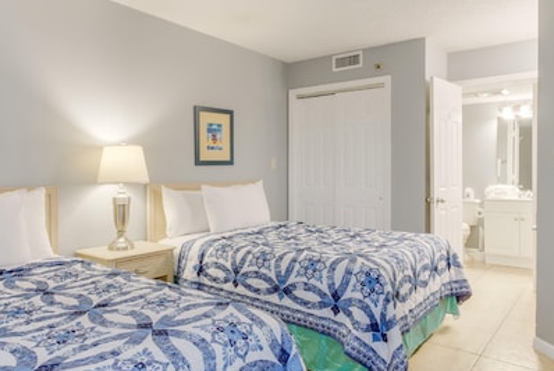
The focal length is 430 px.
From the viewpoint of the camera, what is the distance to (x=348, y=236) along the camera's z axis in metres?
3.37

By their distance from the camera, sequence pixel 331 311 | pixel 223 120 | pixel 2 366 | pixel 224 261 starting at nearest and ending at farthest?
pixel 2 366, pixel 331 311, pixel 224 261, pixel 223 120

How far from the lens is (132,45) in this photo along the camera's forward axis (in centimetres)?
350

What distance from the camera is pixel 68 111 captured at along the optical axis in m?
3.12

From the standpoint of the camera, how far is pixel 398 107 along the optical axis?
4366 millimetres

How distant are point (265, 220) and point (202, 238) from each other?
0.84 m

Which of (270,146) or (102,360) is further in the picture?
(270,146)

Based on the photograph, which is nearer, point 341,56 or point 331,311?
point 331,311

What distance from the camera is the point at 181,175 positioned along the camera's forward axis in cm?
397

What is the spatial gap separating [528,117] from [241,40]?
3808mm

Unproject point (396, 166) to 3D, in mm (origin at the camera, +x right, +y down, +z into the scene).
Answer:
(1234, -209, 4422)

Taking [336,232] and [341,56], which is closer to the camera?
[336,232]

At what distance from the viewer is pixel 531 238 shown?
4.94 metres

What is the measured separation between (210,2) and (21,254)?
7.21 ft

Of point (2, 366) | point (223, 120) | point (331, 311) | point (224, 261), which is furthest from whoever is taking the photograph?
point (223, 120)

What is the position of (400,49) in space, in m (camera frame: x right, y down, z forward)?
(1.27, -1.40, 4.29)

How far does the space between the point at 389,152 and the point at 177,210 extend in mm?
2236

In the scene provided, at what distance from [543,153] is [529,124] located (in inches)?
123

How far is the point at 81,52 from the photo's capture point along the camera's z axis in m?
3.16

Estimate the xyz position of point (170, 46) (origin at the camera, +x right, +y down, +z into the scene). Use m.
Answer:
(-0.96, -1.26, 3.81)

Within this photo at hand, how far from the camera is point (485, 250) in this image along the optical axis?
5.37 metres

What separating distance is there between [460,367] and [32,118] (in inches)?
126

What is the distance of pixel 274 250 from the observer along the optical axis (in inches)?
115
